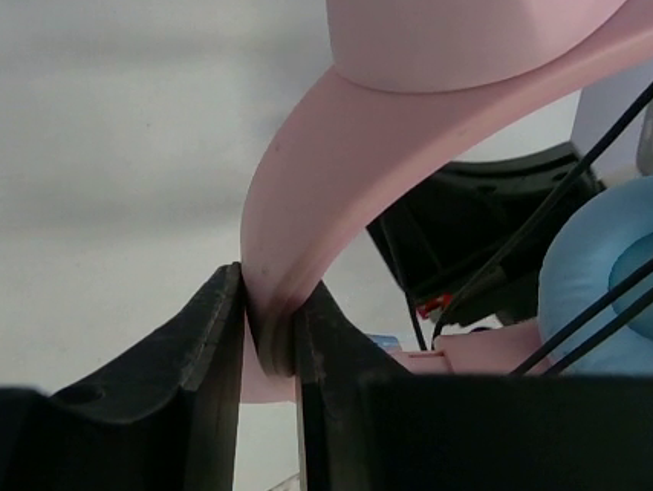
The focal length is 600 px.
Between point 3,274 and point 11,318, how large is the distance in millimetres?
27

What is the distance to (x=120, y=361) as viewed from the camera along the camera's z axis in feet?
0.291

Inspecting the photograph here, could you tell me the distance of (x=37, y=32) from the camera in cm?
26.5

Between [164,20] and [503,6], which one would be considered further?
[164,20]

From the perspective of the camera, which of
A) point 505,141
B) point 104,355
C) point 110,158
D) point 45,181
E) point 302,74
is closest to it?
point 45,181

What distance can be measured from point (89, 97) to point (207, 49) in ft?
0.244

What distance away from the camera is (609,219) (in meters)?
0.189

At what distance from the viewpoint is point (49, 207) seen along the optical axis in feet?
0.991

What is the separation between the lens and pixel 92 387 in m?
0.076

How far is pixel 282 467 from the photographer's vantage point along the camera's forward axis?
21.35 inches

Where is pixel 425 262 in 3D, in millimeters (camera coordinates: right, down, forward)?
(48, 8, 298)

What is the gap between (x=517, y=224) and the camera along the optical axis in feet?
0.902

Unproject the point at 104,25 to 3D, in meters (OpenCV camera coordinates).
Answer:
(-0.111, -0.110, 0.286)

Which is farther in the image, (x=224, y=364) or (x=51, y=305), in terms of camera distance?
(x=51, y=305)

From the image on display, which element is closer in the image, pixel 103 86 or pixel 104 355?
pixel 103 86

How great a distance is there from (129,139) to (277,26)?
117mm

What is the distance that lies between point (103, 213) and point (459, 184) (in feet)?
0.627

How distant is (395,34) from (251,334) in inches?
2.67

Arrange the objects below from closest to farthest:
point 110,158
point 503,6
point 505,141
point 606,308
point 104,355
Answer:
point 503,6
point 606,308
point 110,158
point 104,355
point 505,141

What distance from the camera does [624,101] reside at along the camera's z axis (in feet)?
2.378

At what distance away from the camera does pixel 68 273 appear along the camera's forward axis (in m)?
0.324

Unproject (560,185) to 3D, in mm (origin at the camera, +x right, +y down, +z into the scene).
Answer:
(97, -25, 251)

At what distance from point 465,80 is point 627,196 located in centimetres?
12.3
